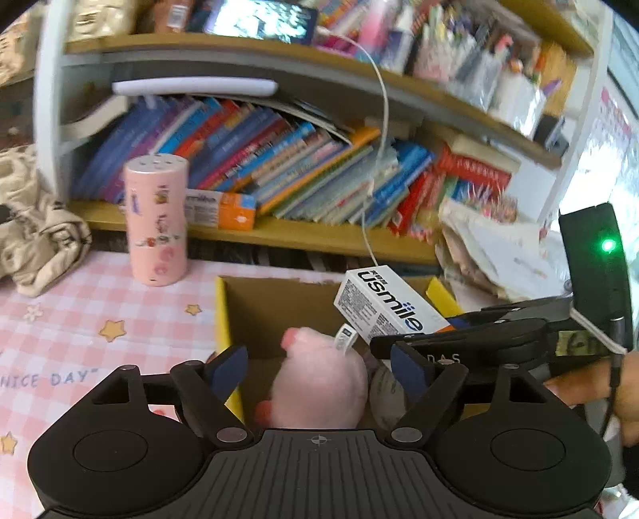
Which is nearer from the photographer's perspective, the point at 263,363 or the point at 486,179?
the point at 263,363

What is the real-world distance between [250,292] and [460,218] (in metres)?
0.448

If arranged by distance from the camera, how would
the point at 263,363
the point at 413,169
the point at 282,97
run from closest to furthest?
the point at 263,363
the point at 282,97
the point at 413,169

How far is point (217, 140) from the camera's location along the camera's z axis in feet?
1.378

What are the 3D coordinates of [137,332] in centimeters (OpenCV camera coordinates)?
(-21.8, 6.7, 30.3)

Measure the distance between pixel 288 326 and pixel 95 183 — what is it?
1.449 ft

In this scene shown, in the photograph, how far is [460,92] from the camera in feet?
1.122

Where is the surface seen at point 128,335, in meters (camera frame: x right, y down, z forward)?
(-0.227, 0.070, 0.295)

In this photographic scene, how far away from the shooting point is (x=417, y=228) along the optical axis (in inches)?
23.58

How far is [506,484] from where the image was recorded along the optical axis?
3.8 cm

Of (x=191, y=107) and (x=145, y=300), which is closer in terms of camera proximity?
(x=145, y=300)

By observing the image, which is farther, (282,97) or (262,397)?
(282,97)

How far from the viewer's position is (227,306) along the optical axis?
0.842 ft

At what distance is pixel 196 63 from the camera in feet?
1.290

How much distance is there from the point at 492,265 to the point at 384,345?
28.1 cm

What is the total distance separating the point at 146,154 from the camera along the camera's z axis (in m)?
0.400

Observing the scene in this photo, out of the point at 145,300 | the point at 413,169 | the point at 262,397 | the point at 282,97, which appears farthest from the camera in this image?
the point at 413,169

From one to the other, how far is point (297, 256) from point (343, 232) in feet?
0.311

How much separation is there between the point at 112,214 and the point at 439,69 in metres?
0.567

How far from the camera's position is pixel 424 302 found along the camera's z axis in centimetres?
24.8

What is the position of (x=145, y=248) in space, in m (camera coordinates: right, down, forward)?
(-0.222, -0.035, 0.332)

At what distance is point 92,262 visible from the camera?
36.4 cm

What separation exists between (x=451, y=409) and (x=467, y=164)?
0.583 meters
